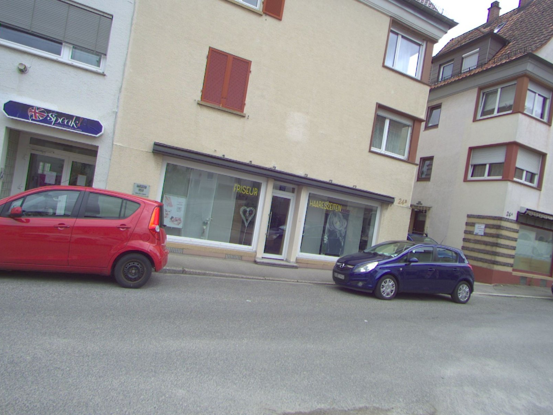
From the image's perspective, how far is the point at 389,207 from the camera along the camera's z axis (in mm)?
12240

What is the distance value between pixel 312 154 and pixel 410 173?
13.6ft

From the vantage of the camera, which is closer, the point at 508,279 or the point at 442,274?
the point at 442,274

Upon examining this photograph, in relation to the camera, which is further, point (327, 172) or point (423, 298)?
point (327, 172)

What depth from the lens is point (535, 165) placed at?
1530 centimetres

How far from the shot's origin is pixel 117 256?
18.8 feet

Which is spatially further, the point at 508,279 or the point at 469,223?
the point at 469,223

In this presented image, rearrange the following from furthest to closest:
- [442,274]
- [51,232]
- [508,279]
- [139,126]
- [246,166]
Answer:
[508,279] → [246,166] → [139,126] → [442,274] → [51,232]

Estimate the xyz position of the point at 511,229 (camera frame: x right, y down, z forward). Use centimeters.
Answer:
(1036, 94, 1467)

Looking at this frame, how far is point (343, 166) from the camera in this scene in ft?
37.7

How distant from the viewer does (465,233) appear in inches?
632

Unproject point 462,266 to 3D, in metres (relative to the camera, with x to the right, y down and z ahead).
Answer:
(4.92, 1.49, 8.83)

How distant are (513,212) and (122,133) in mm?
15612

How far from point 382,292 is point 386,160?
5.71 meters

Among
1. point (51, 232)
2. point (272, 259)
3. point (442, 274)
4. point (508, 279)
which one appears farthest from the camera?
point (508, 279)

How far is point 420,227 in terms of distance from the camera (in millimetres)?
19203

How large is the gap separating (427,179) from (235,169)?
43.5 ft

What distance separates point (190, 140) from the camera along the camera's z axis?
9.66m

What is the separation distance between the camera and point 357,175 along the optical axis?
461 inches

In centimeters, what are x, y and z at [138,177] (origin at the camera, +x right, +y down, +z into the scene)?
(-366, -76, 919)

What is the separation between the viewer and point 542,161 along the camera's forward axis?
1539 centimetres

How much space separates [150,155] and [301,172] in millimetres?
4487

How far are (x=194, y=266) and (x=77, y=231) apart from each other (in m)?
3.43
